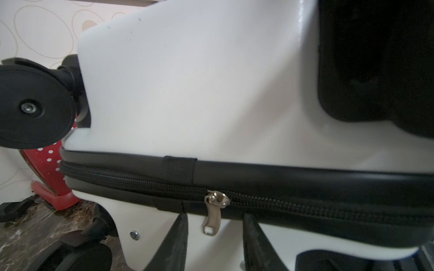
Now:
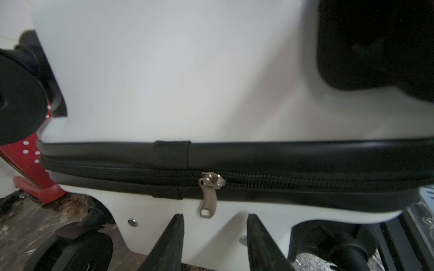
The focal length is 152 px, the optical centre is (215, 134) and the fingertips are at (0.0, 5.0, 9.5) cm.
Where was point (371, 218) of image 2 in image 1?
[382, 253]
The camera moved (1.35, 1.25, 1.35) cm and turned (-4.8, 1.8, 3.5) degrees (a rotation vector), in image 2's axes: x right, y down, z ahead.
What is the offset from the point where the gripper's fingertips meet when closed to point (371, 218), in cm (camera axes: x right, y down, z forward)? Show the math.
In image 1: (382, 253)
Lens distortion: small, but non-square pixels can throw off triangulation
Depth by eye ≈ 8.0 cm
Right of the camera ≈ 8.3 cm
Down from the camera ≈ 4.1 cm
From the fingertips = (right, down, depth) − fingertips = (8.3, 4.1, 8.0) − (0.0, 5.0, 9.5) = (8.3, -0.9, -1.5) cm
If I closed now, would that point be between the fingertips? no
